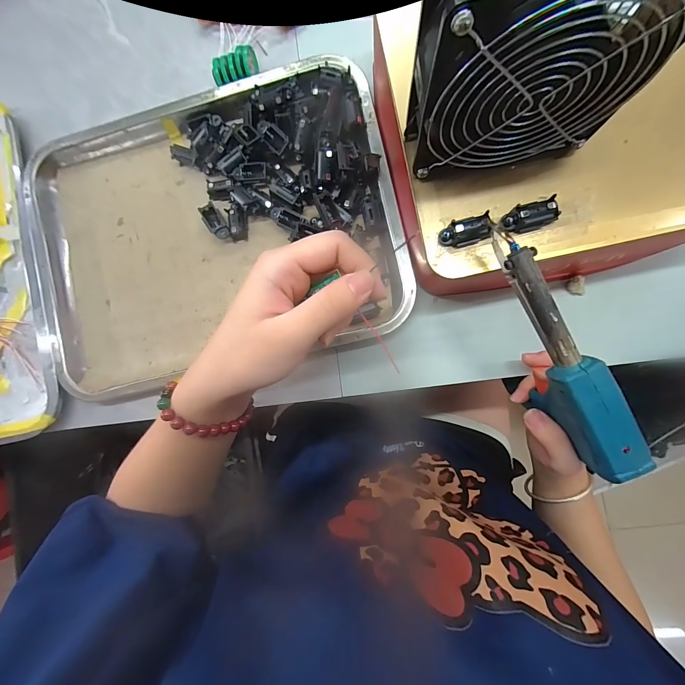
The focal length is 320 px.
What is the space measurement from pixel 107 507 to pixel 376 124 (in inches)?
15.27

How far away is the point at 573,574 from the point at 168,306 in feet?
1.233

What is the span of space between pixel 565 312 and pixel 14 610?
1.442 feet

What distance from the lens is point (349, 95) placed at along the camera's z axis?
286 millimetres

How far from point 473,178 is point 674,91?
147 mm

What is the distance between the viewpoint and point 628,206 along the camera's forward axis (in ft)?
0.745

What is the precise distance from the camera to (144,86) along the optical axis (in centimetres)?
34.2

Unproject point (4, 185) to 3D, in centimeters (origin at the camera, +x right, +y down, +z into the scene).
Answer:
(-35.7, -16.5, 34.2)

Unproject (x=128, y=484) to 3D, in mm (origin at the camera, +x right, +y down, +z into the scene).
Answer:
(-169, 112, 256)

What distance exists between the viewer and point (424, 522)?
20.4cm

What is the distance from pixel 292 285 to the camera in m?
0.176

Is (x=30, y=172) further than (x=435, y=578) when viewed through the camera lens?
Yes

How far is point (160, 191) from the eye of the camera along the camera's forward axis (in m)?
0.332

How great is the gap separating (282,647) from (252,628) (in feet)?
0.052

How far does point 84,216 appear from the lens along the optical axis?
0.335 m

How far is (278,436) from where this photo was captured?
52.9 centimetres

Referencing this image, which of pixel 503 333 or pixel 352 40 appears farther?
pixel 352 40

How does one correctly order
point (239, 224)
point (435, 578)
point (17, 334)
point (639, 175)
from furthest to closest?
point (17, 334) > point (239, 224) > point (639, 175) > point (435, 578)

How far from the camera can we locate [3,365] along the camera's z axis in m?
0.341

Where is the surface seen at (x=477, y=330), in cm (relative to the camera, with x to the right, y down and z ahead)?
(11.9, -1.1, 28.6)

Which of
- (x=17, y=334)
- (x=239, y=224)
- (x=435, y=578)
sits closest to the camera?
(x=435, y=578)

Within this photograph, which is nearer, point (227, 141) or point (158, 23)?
point (227, 141)

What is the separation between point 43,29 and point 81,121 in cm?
11.5
